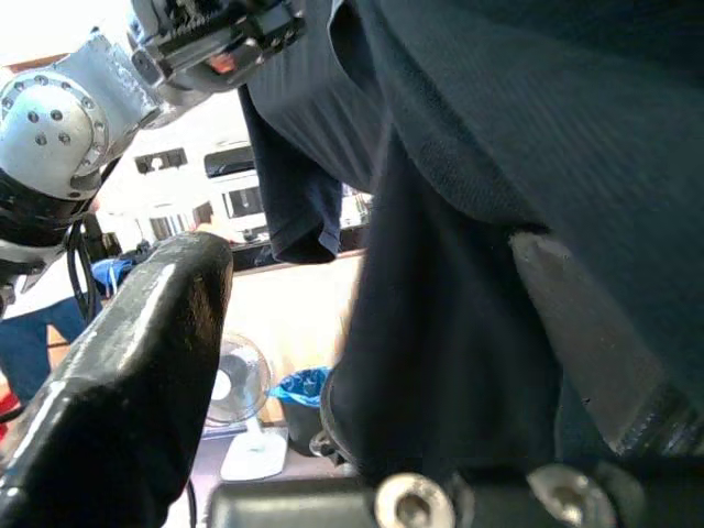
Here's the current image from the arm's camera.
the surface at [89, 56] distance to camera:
21.0 cm.
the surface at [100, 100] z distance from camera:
21.7 cm.
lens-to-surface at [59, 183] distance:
22.9 cm.
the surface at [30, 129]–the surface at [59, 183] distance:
2.8 cm.
